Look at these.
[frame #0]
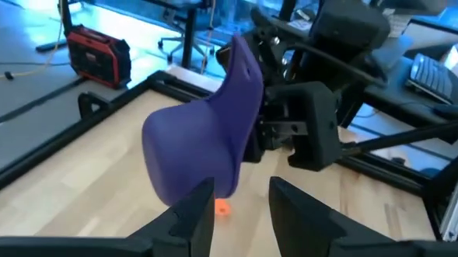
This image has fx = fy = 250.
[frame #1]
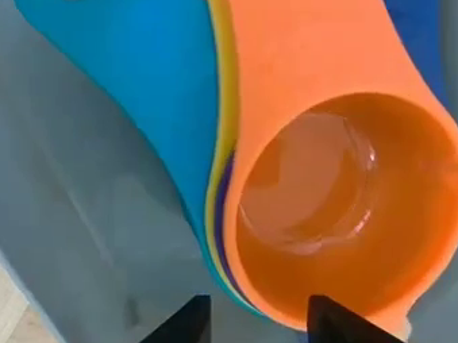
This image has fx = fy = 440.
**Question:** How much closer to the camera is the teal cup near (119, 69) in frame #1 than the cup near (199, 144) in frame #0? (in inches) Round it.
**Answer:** 2 inches

